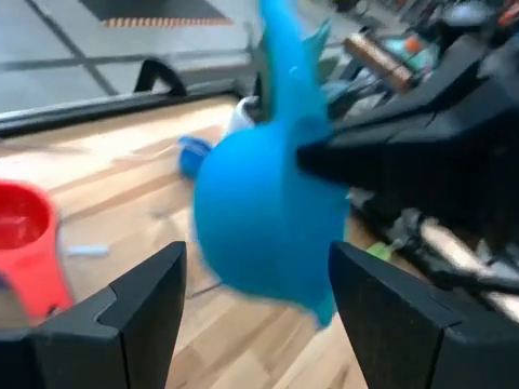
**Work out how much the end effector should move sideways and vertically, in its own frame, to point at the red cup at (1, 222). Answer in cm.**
Left by 22.7 cm, down by 7.9 cm

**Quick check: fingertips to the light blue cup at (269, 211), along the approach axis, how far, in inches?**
0.7 in

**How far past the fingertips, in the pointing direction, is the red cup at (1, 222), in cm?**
20.3 cm

